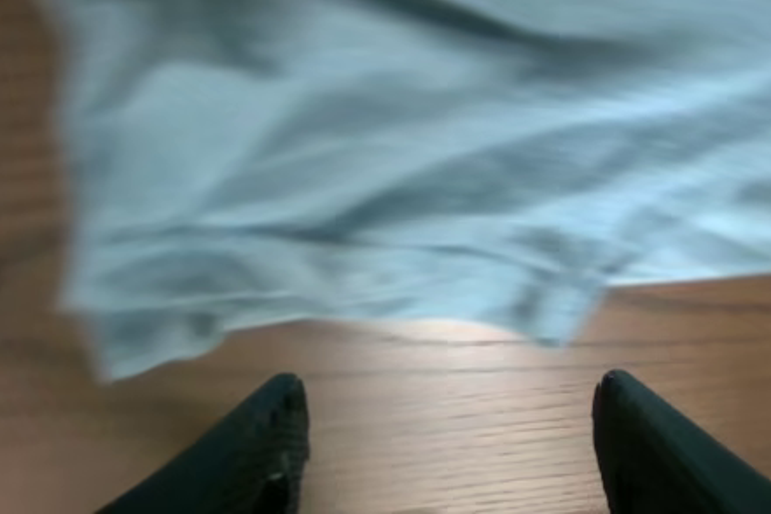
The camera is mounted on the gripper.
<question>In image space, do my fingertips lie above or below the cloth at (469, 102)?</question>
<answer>The fingertips appear below the cloth at (469, 102) in the picture.</answer>
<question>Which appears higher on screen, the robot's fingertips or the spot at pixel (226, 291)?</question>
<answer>In the camera image, the spot at pixel (226, 291) appears higher than the robot's fingertips.</answer>
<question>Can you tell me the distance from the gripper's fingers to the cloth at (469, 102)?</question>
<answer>Looks like 10 cm.</answer>
